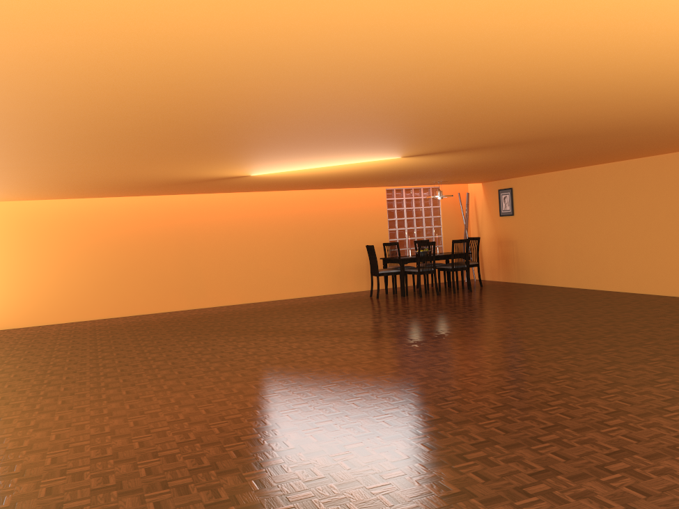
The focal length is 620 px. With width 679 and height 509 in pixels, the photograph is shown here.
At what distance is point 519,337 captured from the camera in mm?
5516

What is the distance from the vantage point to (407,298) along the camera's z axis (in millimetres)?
9001

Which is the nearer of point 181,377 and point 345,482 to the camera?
point 345,482

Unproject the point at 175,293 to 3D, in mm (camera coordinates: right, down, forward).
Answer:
(-2470, 586, 9301)

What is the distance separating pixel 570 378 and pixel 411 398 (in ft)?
3.56

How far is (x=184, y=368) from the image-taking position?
513cm

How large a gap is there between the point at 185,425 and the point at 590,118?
3.31 meters

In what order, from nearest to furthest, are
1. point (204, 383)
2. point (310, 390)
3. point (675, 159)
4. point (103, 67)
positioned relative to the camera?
point (103, 67) → point (310, 390) → point (204, 383) → point (675, 159)

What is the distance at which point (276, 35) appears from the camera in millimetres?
2016

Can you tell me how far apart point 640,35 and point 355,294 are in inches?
313

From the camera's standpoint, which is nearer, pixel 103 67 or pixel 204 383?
pixel 103 67

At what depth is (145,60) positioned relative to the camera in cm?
220

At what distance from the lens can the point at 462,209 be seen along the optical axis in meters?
10.9

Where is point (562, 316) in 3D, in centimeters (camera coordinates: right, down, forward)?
(235, 65, 650)

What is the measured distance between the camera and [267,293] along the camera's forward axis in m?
9.84

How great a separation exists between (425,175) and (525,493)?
6275 mm

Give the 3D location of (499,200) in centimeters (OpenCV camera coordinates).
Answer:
(270, -90, 1038)

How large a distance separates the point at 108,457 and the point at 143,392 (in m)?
1.32

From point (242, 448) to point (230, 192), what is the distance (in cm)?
638

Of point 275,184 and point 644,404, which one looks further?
point 275,184

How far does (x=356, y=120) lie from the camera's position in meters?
3.72

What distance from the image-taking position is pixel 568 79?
2.96 metres

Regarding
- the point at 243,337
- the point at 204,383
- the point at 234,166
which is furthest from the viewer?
the point at 243,337
